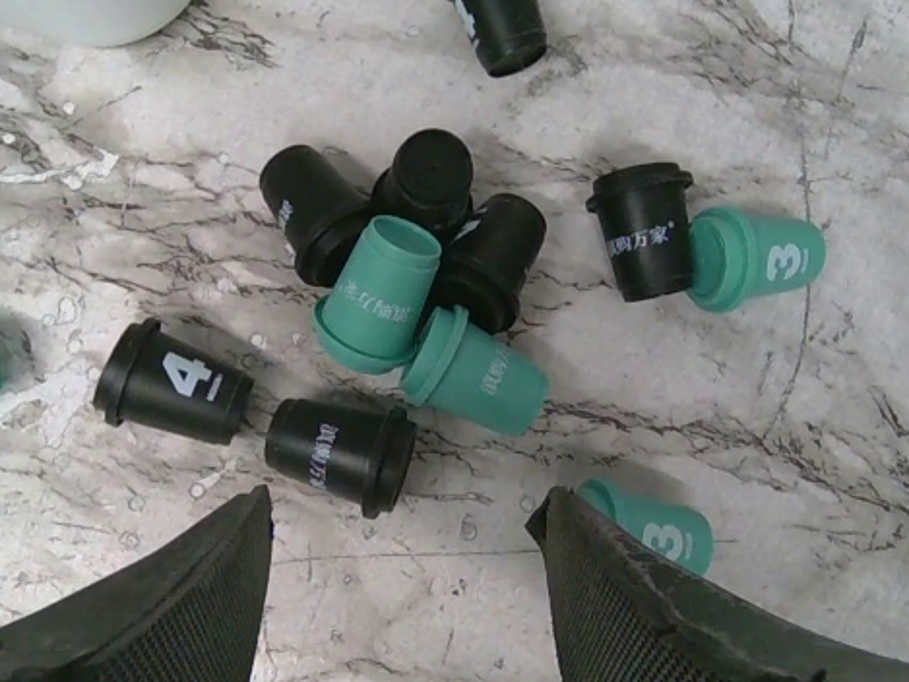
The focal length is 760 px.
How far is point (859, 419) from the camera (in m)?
0.279
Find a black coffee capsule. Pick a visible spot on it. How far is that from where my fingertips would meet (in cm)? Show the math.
Where the fingertips would meet: at (389, 513), depth ≈ 14.9 cm
Black coffee capsule: at (157, 382), depth ≈ 23.1 cm
Forward = object depth - fingertip depth = 23.1 - 14.9 = 8.2 cm
Right of the fingertips ≈ -7.4 cm
Down from the fingertips ≈ -3.0 cm
Distance = sqrt(forward^2 + right^2 + down^2) = sqrt(8.2^2 + (-7.4)^2 + (-3.0)^2) = 11.4 cm
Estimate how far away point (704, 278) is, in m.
0.264
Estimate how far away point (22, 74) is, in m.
0.276
